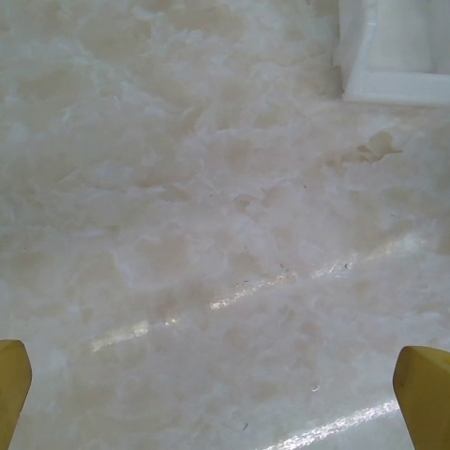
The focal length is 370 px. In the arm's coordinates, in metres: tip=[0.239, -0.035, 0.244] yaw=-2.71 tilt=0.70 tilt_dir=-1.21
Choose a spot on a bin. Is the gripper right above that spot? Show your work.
Bin: pixel (403, 84)
Spot straight below the gripper: (194, 333)
Gap right in the image ≈ 0.187 m
Gap up in the image ≈ 0.223 m
Image right, in the arm's axes = (cos(yaw), sin(yaw)) = (cos(-2.71), sin(-2.71)) = (-0.908, -0.418)
Image up, in the arm's axes = (-sin(yaw), cos(yaw)) = (0.418, -0.908)
Move = gap right · image right + gap up · image up = 0.187 · (-0.908, -0.418) + 0.223 · (0.418, -0.908) = (-0.077, -0.281) m
Target = tip + move = (0.239, -0.035) + (-0.077, -0.281) = (0.162, -0.316) m
Length of the move = √((-0.077)² + (-0.281)²) = 0.291 m
Lined up (within 0.02 m)? 0.291 ≥ 0.02, so no
